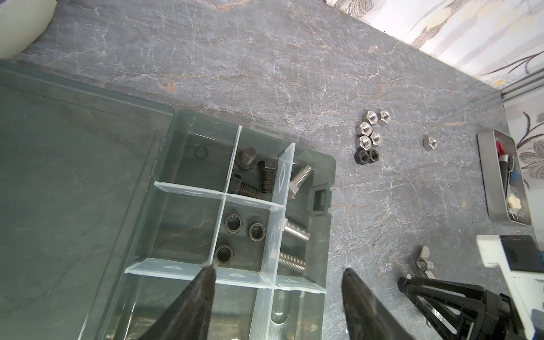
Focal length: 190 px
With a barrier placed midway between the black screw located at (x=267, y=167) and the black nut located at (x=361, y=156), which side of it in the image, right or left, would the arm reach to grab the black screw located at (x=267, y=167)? Left
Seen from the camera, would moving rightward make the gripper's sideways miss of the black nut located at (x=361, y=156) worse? No
